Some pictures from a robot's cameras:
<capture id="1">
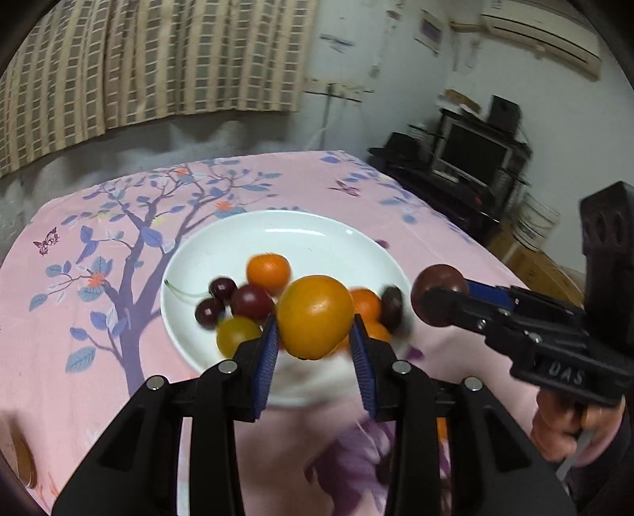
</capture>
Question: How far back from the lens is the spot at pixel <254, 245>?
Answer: It's about 11.9 inches away.

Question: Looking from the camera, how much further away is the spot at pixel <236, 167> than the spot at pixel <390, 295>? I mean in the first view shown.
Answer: Close to 11.8 inches.

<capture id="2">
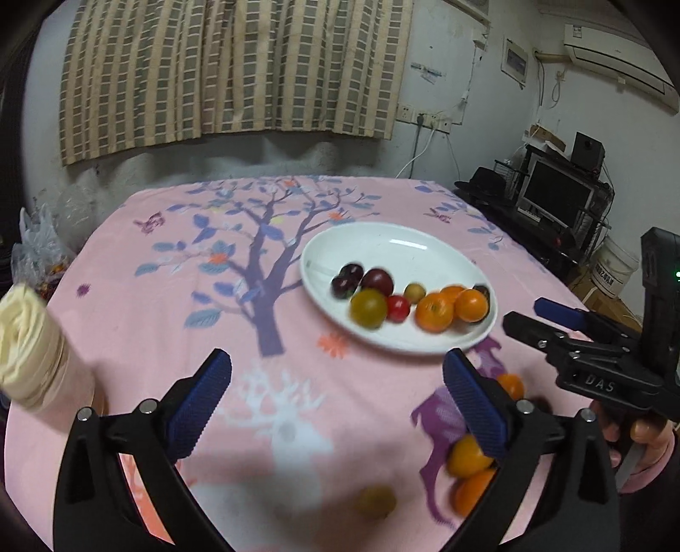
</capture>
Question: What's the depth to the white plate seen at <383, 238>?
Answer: Around 16.1 inches.

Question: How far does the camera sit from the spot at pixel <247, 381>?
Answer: Roughly 8.1 inches.

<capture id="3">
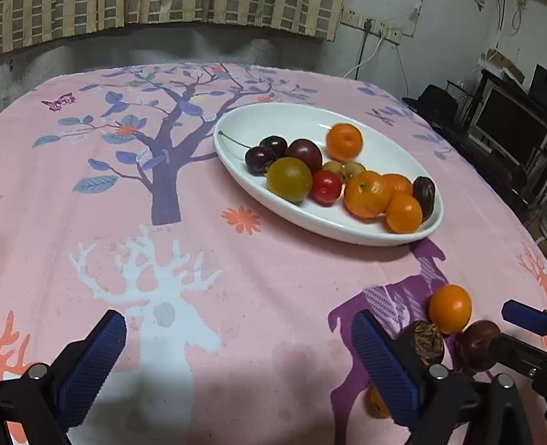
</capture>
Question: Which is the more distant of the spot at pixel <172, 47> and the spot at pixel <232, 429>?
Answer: The spot at pixel <172, 47> is the more distant one.

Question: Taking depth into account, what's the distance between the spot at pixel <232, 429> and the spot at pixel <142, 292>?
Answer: Best guess: 3.9 inches.

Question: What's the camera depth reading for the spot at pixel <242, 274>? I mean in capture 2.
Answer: It's roughly 12.4 inches from the lens.

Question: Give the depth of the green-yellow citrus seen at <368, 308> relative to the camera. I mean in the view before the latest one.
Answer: 9.9 inches.

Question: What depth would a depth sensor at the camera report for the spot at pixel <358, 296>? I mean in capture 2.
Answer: Roughly 10.1 inches.

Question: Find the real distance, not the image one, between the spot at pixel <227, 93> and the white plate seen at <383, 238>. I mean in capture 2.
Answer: Around 32.0 inches.

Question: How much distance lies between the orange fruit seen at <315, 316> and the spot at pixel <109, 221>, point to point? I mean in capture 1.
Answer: ~15.4 inches

